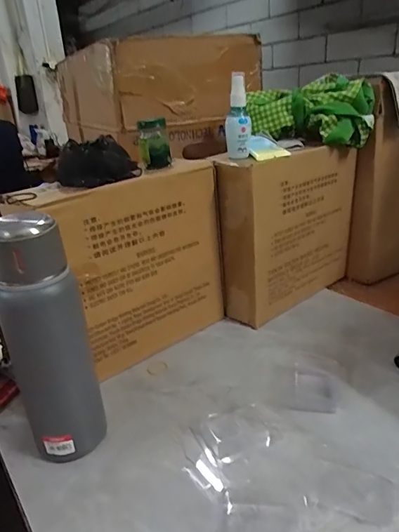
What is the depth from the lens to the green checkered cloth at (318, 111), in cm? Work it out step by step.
Opposite edges: (246, 104), (373, 114)
True span across the view ≈ 21.5 cm
Span in the image = sqrt((373 - 246)^2 + (114 - 104)^2) = 127 px
Focal length ≈ 410 px
Depth = focal length * true span / span in the image = 410 * 21.5 / 127 = 69.4 cm
